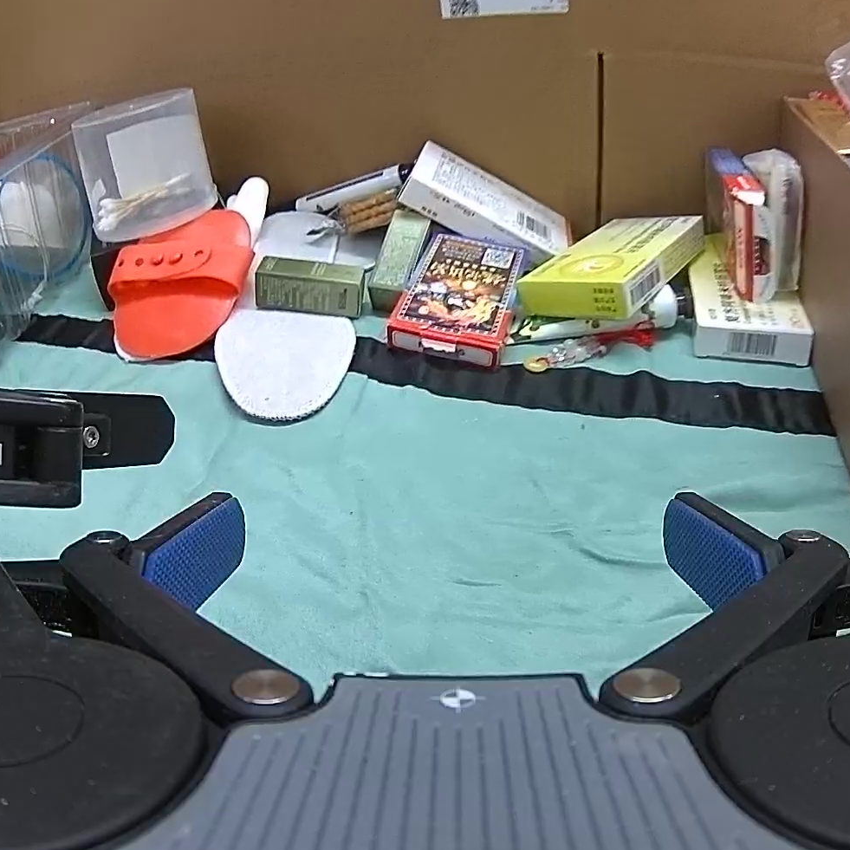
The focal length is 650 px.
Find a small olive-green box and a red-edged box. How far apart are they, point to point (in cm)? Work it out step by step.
Small olive-green box: pixel (288, 283), depth ≈ 35.5 cm
Red-edged box: pixel (456, 302), depth ≈ 34.2 cm
Gap in the image plane ≈ 9.5 cm
Depth gap = 35.5 − 34.2 = 1.3 cm
Total distance = √(gap in the image plane² + depth gap²) = √(9.5² + 1.3²) = 9.6 cm
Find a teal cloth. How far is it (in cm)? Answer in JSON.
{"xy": [422, 533], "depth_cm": 24.0}
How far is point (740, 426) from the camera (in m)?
0.281
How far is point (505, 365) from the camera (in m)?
0.330
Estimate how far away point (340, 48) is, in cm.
40.5
